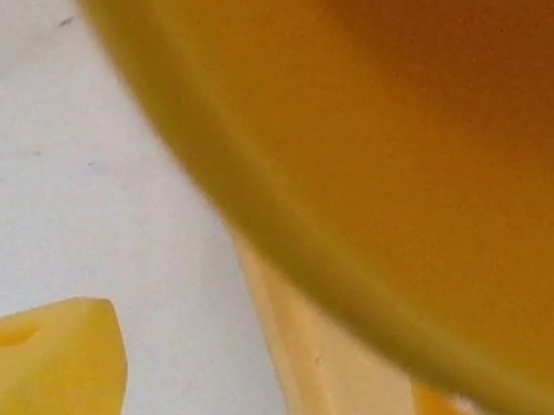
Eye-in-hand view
Q: Figure out whether the surface at (23, 322) or the surface at (32, 100) is nearer the camera. Answer in a sentence.
A: Looking at the surface at (32, 100) and the surface at (23, 322), the camera sits closer to the surface at (23, 322).
Q: Guess how far the surface at (55, 66) is from the lens. In cm, please. Roughly is fine. Answer in a sentence.
A: The surface at (55, 66) sits 13 cm from the camera.
Q: What distance separates the surface at (132, 239) from the camera (cm)? Roughly is fine. Answer in a sentence.
A: The range from the camera to the surface at (132, 239) is 15 cm.
Q: Can you estimate how far the surface at (132, 239) is from the surface at (188, 350) (cm)? Roughly is fine. Answer in a sentence.
A: The 3D distance between the surface at (188, 350) and the surface at (132, 239) comes to 3 cm.
Q: Not the pixel distance, the real one: how far is the surface at (32, 100) from the surface at (23, 322) (cm)? Roughly is fine. Answer in a sentence.
A: The surface at (32, 100) and the surface at (23, 322) sit about 6 cm from each other.
Q: Depth to the surface at (188, 350), please. In cm, please. Roughly is fine. Answer in a sentence.
A: Relative to the camera, the surface at (188, 350) sits at a depth of 16 cm.
Q: What depth does the camera see the surface at (237, 337) at (cm)? Roughly is fine. Answer in a sentence.
A: The distance from the camera to the surface at (237, 337) comes out to 16 cm.
Q: What's the camera depth reading for the surface at (173, 260) (cm)? Roughly is fine. Answer in a sentence.
A: The camera depth at the surface at (173, 260) is 15 cm.
